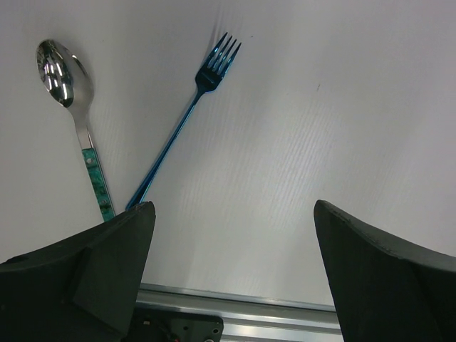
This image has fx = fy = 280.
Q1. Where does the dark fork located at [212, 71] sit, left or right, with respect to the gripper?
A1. From the hand's current position, the dark fork located at [212, 71] is to the left.

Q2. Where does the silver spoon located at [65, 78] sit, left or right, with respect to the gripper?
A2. From the hand's current position, the silver spoon located at [65, 78] is to the left.

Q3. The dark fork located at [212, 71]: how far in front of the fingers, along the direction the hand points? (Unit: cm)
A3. In the pointing direction, the distance still to close between the jaws and the dark fork located at [212, 71] is 16.7 cm.

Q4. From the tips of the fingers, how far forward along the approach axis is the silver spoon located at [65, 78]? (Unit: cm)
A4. The remaining forward travel before the fingers are even with the silver spoon located at [65, 78] is 13.4 cm.

